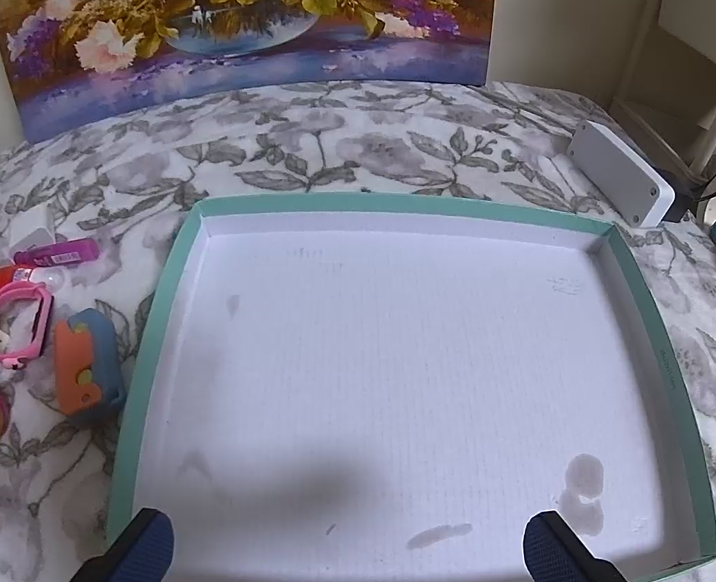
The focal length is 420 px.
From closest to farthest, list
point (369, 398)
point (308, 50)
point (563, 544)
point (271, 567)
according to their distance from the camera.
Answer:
point (563, 544), point (271, 567), point (369, 398), point (308, 50)

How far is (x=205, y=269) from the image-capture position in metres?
0.259

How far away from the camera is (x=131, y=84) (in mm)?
417

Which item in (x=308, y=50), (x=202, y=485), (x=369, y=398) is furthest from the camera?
(x=308, y=50)

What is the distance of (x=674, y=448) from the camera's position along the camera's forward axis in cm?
18.4

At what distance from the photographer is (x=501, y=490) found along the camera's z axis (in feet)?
0.581

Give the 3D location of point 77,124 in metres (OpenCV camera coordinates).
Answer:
(-0.348, -0.239, 0.429)

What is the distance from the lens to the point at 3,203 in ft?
1.127

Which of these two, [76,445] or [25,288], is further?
[25,288]

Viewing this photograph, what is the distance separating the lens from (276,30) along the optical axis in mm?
408

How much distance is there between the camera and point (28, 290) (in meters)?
0.228

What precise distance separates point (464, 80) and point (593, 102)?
261 mm

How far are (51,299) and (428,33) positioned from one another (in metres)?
0.457

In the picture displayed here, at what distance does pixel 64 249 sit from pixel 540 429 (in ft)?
1.108

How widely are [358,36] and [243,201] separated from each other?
0.975 feet

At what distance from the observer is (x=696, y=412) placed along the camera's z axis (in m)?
0.208

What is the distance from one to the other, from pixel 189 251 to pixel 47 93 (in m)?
0.402

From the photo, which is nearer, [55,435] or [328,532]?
[328,532]

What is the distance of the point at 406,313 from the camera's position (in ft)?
0.789

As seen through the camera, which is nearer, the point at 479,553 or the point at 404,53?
the point at 479,553

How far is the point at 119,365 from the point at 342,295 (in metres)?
0.134

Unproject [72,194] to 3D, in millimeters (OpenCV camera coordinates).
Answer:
(-262, -107, 327)

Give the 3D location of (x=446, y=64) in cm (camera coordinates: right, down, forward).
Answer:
(10.5, -27.9, 45.2)
